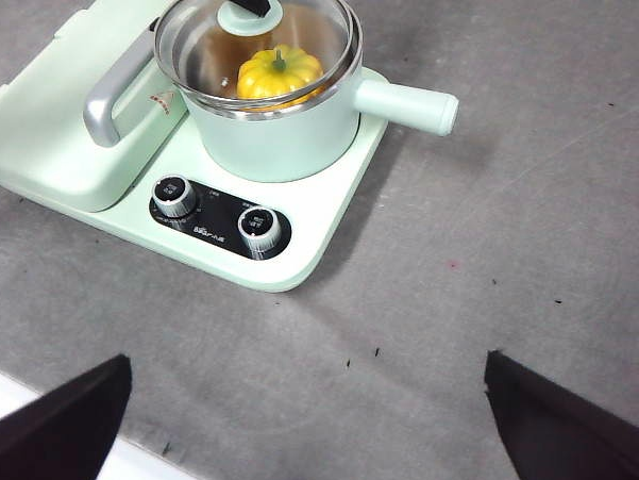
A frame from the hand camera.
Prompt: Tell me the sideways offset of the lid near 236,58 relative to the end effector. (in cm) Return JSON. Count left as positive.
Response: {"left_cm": 6.6}

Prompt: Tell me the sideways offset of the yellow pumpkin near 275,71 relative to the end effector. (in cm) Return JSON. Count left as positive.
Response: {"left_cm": 2.8}

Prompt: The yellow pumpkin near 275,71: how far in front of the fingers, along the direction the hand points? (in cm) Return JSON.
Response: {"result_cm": 34.6}

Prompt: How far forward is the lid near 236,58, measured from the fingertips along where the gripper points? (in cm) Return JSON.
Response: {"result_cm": 37.9}

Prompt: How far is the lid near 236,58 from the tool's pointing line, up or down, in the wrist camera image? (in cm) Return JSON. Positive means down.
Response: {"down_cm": -8.0}

